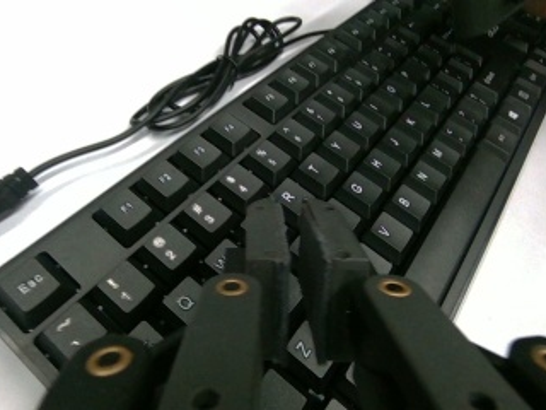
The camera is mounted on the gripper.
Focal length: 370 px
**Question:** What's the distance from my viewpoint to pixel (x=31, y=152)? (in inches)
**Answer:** 6.4 in

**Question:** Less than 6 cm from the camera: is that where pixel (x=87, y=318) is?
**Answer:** nope

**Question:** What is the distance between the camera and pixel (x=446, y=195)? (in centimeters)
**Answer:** 16.7 cm

